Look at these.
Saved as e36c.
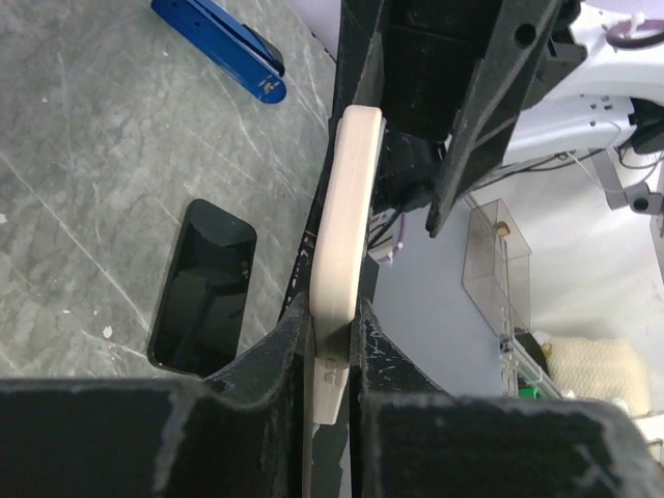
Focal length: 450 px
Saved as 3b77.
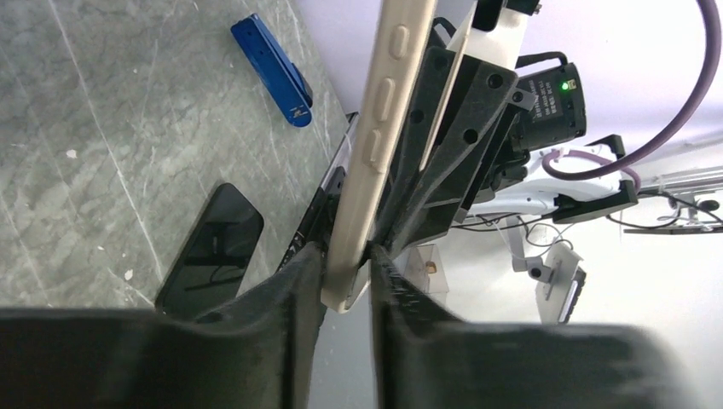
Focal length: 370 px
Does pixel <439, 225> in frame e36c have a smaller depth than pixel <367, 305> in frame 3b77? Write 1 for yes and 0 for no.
1
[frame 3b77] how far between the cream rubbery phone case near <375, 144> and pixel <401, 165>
81 millimeters
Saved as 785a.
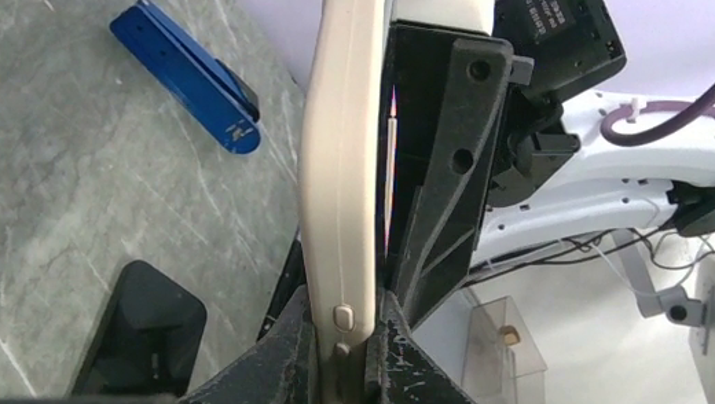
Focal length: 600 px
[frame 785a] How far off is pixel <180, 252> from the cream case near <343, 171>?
375 millimeters
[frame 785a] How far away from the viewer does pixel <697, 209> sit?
482 millimeters
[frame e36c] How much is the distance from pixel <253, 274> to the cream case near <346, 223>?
316 millimeters
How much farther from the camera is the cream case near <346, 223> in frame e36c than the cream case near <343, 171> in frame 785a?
22 millimeters
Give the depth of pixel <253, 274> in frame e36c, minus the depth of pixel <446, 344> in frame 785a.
-389 millimeters
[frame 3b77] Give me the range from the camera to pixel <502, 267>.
1206 millimeters
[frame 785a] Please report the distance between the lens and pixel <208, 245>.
478 millimeters
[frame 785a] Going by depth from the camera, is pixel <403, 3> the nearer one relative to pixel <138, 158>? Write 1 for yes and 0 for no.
1
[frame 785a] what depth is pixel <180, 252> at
449 millimeters
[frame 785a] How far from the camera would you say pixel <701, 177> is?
444 millimeters
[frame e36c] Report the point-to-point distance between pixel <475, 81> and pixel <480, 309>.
701 millimeters
